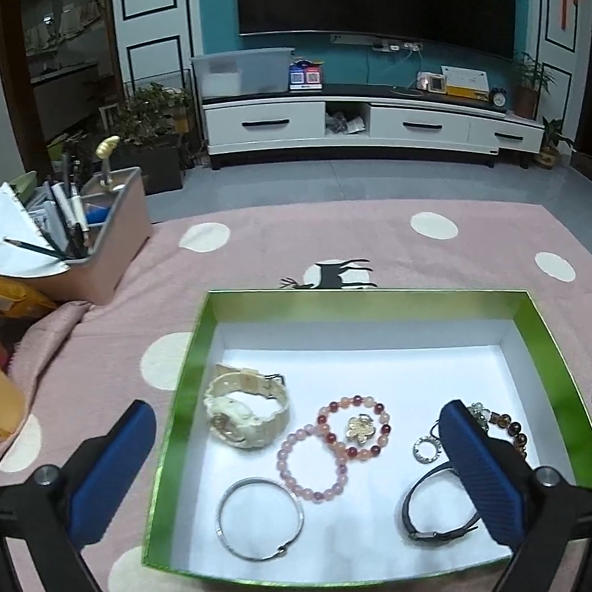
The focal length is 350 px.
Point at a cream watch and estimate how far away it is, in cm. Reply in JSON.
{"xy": [233, 423], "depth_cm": 22.3}
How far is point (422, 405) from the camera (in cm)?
26.7
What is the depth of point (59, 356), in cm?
31.1
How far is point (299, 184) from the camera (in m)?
1.57
